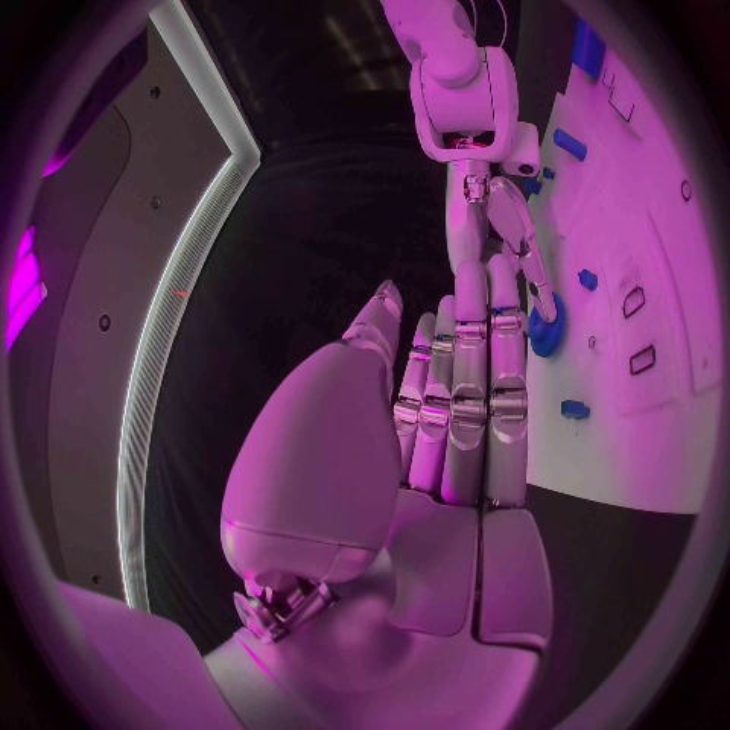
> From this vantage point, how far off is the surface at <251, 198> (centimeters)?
about 116.9 cm
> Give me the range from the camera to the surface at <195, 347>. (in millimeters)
about 959 mm
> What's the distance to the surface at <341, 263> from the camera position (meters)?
about 0.805 m
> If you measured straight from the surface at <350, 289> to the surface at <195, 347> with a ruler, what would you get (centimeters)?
about 99.1 cm
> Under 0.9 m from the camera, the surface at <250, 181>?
no
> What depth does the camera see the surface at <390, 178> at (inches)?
about 33.8 in
